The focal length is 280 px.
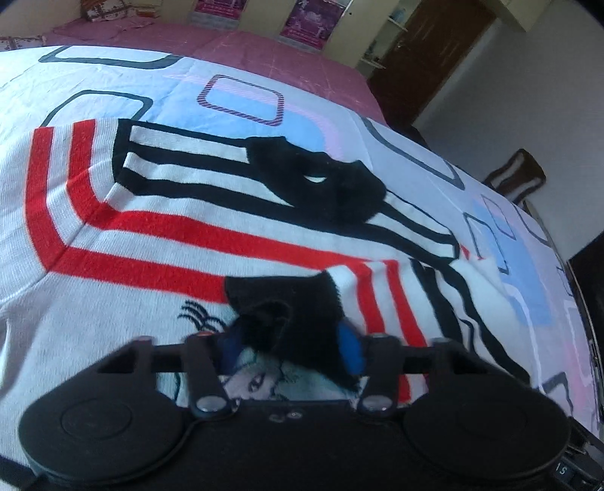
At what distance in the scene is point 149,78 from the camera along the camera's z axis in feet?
0.886

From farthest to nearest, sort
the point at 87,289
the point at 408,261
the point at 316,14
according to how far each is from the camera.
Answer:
1. the point at 316,14
2. the point at 408,261
3. the point at 87,289

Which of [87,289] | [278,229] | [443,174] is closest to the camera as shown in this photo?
[87,289]

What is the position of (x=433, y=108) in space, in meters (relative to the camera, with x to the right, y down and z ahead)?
(1.601, -1.694, 2.653)

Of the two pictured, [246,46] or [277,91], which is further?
[246,46]

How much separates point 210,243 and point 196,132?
13.2 cm

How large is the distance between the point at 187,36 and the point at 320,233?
1.609m

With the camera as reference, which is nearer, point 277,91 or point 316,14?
point 277,91

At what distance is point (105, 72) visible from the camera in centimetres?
24.6

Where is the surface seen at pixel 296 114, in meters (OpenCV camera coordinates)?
(0.001, -0.188, 0.347)

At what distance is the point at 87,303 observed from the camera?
0.380ft

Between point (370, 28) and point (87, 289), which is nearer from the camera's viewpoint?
point (87, 289)

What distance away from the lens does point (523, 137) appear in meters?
1.618

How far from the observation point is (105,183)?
160 mm

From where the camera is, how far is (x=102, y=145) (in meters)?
0.172

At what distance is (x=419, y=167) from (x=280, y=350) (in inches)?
16.04

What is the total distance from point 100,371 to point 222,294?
9.4cm

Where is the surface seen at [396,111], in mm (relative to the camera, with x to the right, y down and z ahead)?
(1148, -1627, 2755)

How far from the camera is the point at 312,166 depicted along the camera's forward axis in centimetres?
26.9

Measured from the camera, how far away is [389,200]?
29.8cm

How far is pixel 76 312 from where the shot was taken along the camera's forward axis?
110 mm

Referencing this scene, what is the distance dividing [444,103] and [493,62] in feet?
2.748

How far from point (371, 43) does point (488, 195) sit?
235.9 cm
